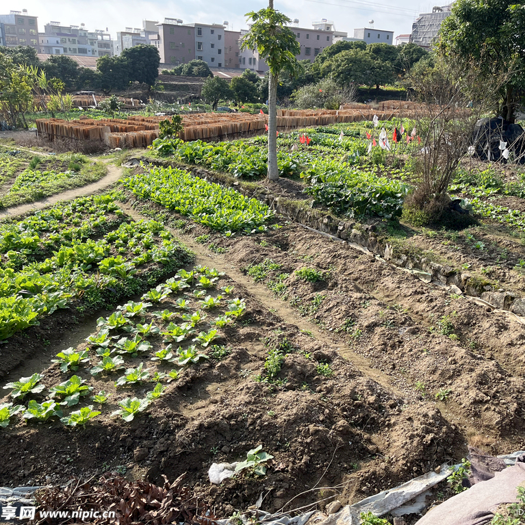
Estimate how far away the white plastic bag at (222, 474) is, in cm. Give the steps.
Edge pixels: (208, 472), (234, 472)
Real span: about 21.4 cm
Apparent span = 234 - 208 = 26 px
Focal length: about 420 px
Depth = focal length * real span / apparent span = 420 * 21.4 / 26 = 345.7 cm
